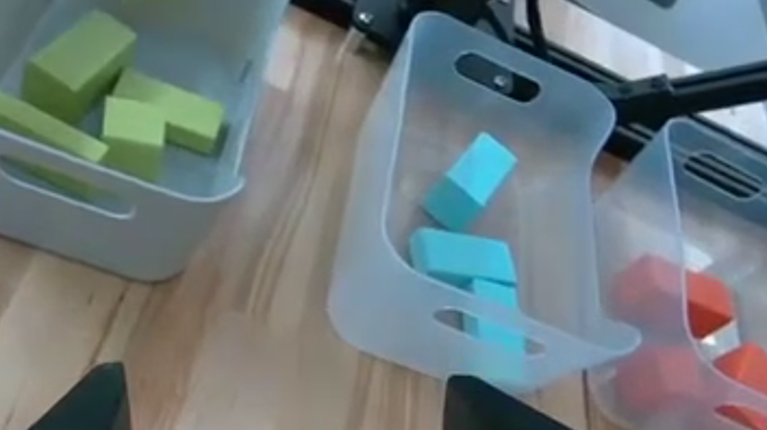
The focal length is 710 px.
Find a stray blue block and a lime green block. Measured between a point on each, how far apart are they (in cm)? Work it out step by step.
Stray blue block: at (459, 259), depth: about 39.9 cm
Lime green block: at (194, 111), depth: about 38.9 cm
Gap across the image: about 17.0 cm
Depth gap = 39.9 - 38.9 = 1.0 cm
Total distance = sqrt(gap across the image^2 + depth gap^2) = sqrt(17.0^2 + 1.0^2) = 17.0 cm
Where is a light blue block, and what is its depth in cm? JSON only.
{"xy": [463, 192], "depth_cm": 41.1}
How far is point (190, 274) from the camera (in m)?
0.359
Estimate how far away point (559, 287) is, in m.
0.407
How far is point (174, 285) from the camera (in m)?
0.353
